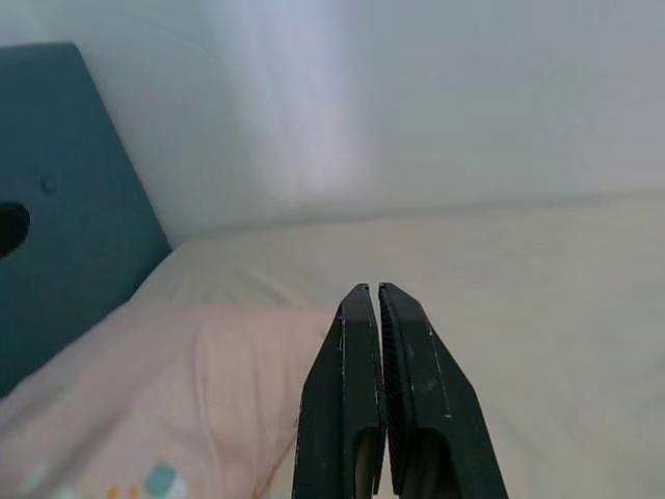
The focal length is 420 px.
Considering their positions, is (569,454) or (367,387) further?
(569,454)

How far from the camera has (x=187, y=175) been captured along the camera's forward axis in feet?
2.936

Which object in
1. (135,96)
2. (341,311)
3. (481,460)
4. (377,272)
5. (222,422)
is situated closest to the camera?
(481,460)

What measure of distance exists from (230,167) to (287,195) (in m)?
0.133

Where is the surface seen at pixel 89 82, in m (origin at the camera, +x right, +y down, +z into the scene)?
(-0.467, -0.306, 0.784)

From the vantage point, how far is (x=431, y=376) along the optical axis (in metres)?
0.075

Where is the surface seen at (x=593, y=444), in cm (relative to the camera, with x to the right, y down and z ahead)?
(25.2, 19.6, 40.2)

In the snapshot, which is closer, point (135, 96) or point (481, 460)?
point (481, 460)

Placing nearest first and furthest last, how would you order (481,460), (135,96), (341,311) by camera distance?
(481,460) < (341,311) < (135,96)

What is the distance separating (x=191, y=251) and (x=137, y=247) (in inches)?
4.26

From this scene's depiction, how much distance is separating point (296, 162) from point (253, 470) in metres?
0.584

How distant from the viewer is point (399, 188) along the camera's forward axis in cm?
83.7

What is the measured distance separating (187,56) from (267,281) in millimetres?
454

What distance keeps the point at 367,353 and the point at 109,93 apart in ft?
3.075

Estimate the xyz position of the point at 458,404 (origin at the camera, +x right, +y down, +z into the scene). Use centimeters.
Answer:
(2.1, 2.8, 7.1)

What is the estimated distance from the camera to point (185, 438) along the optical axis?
1.187ft

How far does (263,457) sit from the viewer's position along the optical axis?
0.426m

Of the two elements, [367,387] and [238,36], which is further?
[238,36]

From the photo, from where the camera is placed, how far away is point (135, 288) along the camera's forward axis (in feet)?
2.772

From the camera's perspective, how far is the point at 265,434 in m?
0.431

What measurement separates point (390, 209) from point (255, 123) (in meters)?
0.321

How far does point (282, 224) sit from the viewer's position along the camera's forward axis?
2.997 ft

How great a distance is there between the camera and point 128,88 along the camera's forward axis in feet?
2.706
